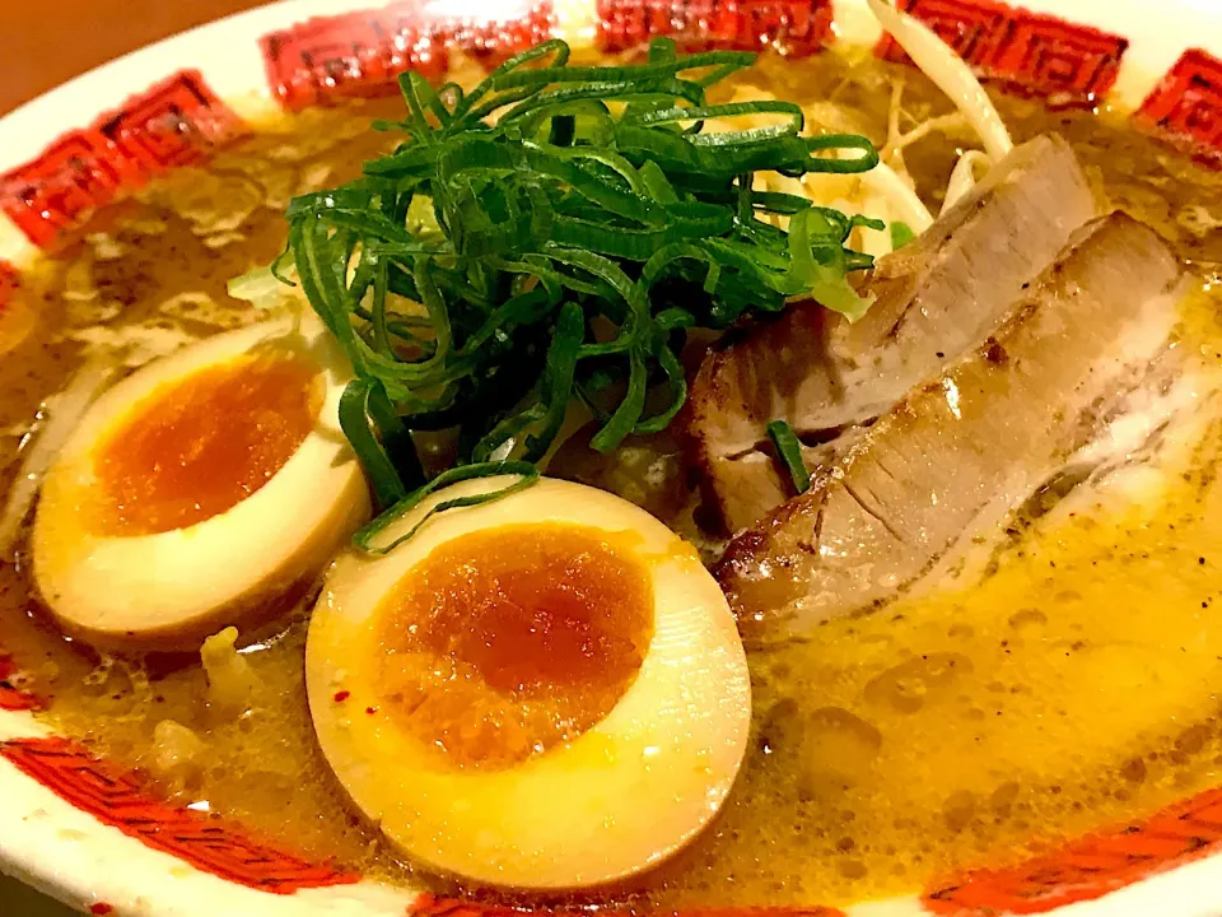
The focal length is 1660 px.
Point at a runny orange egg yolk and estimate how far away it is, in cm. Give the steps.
Pixel: (514, 641)
Opposite edges: (385, 702), (647, 575)
Apparent span = sqrt((647 - 385)^2 + (702 - 575)^2) = 291 px
Real span ≈ 3.2 cm
Distance = focal length * real span / apparent span = 1660 * 3.2 / 291 = 18.3 cm
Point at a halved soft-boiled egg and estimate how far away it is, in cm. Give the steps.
Pixel: (531, 687)
Opposite edges: (309, 637), (745, 736)
Apparent span = sqrt((745 - 309)^2 + (736 - 637)^2) = 447 px
Real span ≈ 4.8 cm
Distance = focal length * real span / apparent span = 1660 * 4.8 / 447 = 17.8 cm
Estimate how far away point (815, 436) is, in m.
0.204
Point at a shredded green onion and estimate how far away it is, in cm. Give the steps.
Pixel: (558, 254)
Opposite edges: (344, 345), (858, 136)
Apparent span = sqrt((858 - 344)^2 + (345 - 136)^2) = 555 px
Real span ≈ 6.7 cm
Distance = focal length * real span / apparent span = 1660 * 6.7 / 555 = 20.0 cm
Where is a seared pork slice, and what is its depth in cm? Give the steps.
Pixel: (965, 440)
Opposite edges: (744, 631), (1171, 256)
Apparent span = sqrt((1171 - 744)^2 + (631 - 256)^2) = 568 px
Real span ≈ 6.9 cm
Distance = focal length * real span / apparent span = 1660 * 6.9 / 568 = 20.2 cm
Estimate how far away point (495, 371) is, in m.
0.206
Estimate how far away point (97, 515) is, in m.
0.201
